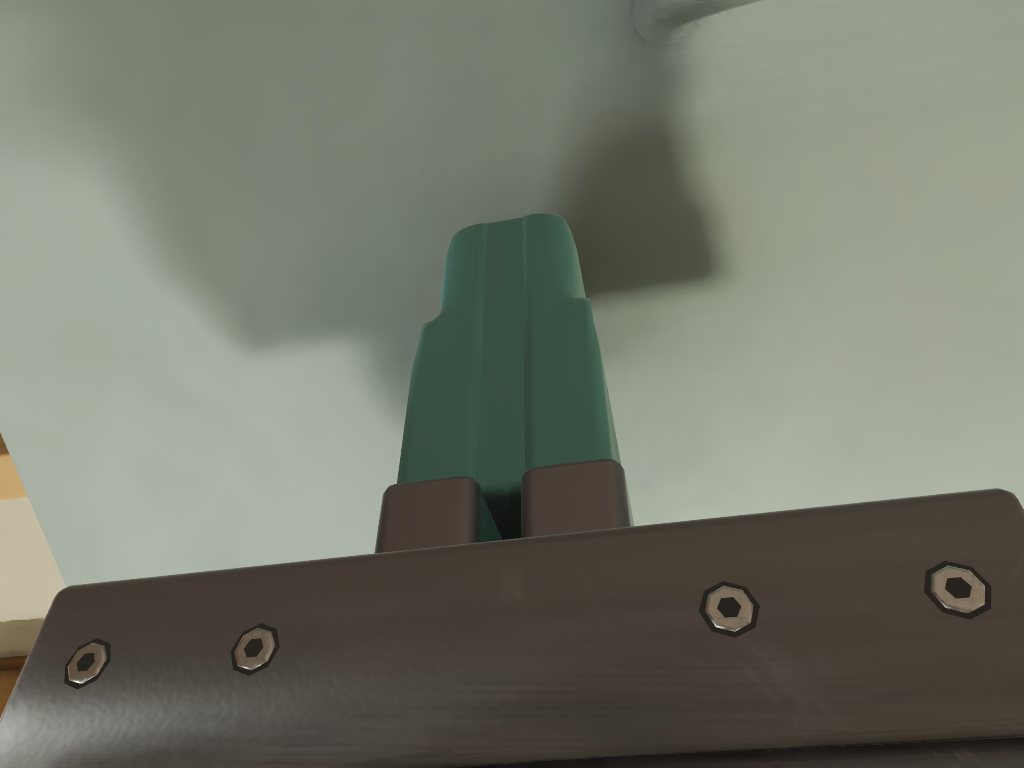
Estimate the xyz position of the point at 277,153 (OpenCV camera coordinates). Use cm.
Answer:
(-4.4, -4.4, 13.7)

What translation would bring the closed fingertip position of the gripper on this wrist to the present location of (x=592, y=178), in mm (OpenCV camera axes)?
(12, -23, 1)

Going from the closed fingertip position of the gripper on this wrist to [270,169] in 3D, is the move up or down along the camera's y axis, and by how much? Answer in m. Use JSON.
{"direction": "up", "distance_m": 0.026}

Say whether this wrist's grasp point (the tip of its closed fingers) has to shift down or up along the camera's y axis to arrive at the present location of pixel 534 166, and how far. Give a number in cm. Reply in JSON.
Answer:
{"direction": "up", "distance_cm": 2.5}

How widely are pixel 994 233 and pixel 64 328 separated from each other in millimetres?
183

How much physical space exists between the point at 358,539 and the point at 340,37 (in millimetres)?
103

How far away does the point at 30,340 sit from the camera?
156mm

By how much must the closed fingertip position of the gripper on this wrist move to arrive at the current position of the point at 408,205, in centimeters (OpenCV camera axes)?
(-2.3, -1.9, 0.6)

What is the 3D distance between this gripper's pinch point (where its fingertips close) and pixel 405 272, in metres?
0.027

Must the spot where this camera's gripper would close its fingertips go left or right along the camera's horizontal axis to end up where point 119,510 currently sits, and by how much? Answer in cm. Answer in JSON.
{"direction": "left", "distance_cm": 9.4}

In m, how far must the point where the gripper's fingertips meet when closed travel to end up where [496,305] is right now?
0.028

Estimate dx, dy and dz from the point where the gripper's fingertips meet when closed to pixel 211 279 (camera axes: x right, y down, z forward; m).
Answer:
(-0.064, -0.007, 0.016)

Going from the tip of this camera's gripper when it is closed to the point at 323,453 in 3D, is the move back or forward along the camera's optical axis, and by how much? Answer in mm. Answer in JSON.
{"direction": "forward", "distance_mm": 26}

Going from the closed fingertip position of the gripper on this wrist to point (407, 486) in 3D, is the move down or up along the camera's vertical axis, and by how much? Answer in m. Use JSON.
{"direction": "down", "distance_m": 0.026}

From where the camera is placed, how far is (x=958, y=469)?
141 millimetres

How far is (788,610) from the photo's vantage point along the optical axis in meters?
0.059

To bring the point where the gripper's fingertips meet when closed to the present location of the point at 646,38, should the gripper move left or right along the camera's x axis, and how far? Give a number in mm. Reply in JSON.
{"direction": "right", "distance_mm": 20}

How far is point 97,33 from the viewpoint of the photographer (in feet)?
0.438

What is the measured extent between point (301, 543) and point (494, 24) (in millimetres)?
115

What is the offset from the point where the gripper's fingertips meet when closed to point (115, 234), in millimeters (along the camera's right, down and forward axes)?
(-83, -16, 15)
